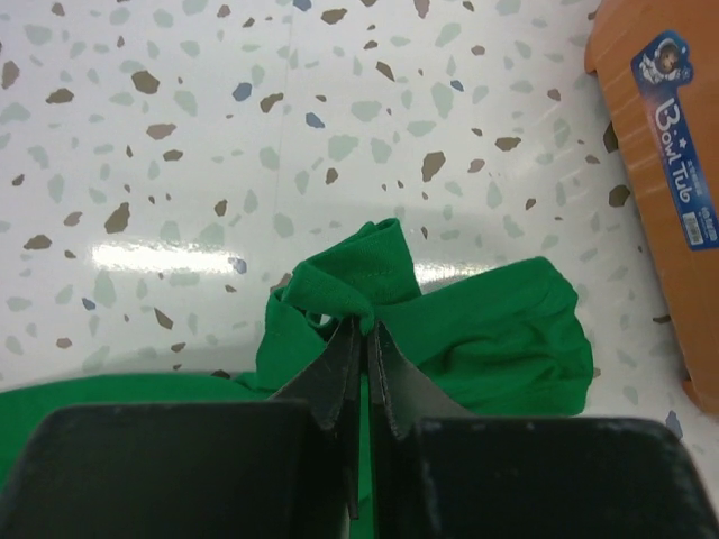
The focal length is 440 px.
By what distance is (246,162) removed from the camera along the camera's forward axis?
31.7cm

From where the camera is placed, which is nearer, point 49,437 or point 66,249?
point 49,437

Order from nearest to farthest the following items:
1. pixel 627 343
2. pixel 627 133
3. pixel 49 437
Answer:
pixel 49 437, pixel 627 133, pixel 627 343

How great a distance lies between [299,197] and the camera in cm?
31.7

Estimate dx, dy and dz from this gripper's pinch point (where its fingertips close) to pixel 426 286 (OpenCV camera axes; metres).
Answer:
(0.043, -0.010, 0.166)

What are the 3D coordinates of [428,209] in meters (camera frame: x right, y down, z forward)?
(0.043, -0.048, 0.320)

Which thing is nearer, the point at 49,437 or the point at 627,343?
the point at 49,437

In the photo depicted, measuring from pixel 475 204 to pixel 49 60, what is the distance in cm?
32.7

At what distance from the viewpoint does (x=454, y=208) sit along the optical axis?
32.0 cm

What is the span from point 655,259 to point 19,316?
1.448 feet

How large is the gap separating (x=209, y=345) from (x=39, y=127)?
200 millimetres

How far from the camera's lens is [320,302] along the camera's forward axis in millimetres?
154

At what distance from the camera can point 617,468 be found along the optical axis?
3.1 centimetres

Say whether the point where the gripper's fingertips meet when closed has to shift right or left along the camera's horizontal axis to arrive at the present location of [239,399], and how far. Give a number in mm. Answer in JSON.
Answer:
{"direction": "left", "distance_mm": 83}

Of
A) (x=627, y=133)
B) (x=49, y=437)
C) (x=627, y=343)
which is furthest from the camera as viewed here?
(x=627, y=343)

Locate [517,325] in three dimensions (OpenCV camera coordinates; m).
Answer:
(0.091, 0.030, 0.271)

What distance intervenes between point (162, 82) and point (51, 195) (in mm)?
114

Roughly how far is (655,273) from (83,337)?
0.414 m

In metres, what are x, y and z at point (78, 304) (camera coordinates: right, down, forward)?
(-0.205, 0.020, 0.308)

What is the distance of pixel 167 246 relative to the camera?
0.312m

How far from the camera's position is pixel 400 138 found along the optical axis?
0.322 metres

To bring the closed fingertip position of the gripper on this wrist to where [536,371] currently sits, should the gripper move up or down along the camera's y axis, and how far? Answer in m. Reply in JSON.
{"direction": "down", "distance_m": 0.042}

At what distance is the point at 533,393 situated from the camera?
28.4 cm

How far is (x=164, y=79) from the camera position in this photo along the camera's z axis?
319mm

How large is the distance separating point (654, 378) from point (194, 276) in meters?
0.339

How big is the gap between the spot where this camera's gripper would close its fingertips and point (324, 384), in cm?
6.2
